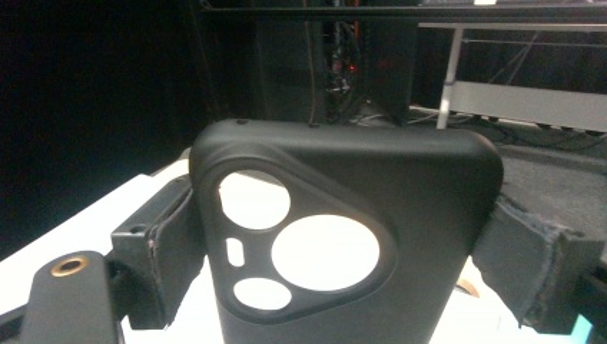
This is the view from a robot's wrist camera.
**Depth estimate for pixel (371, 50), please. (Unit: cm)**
180.7 centimetres

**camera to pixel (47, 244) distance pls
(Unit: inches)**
17.6 inches

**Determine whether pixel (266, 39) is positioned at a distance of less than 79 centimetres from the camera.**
No

